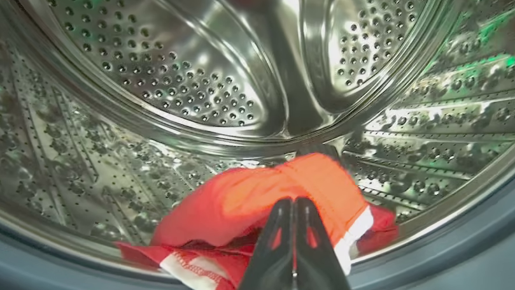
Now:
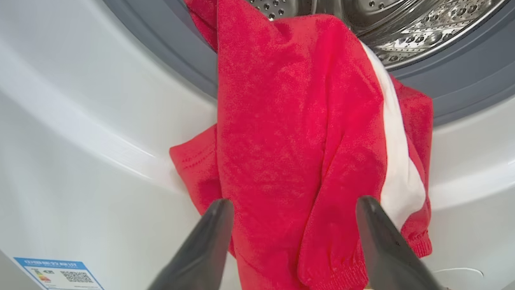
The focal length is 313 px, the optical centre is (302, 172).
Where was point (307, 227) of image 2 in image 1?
out of view
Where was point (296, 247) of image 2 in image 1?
out of view
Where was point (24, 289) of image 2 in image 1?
out of view
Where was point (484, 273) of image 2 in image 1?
out of view
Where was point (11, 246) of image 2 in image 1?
out of view
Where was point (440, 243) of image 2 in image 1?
out of view
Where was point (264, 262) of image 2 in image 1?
out of view
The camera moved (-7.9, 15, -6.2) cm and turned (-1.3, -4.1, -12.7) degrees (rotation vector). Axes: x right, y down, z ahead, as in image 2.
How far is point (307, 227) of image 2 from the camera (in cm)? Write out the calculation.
Match in image 1: out of view, so can't triangulate
Estimated depth ~ 24.0 cm
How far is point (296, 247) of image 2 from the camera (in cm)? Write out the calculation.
Match in image 1: out of view, so can't triangulate
Estimated depth ~ 25.7 cm
